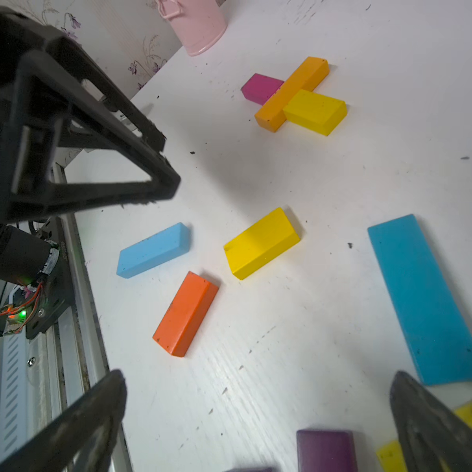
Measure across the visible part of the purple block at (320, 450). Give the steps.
Physical size ≈ 3.1 cm
Edge pixels: (297, 450), (355, 450)
Size in the image = 355 - 297 = 58 px
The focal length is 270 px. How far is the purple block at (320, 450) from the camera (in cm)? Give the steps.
Depth = focal length * physical size / size in the image = 270 * 3.1 / 58 = 14.4 cm
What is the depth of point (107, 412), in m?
0.09
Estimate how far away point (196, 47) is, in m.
0.48
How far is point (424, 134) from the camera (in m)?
0.21
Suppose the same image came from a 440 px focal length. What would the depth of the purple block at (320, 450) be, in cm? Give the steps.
Depth = focal length * physical size / size in the image = 440 * 3.1 / 58 = 23.5 cm
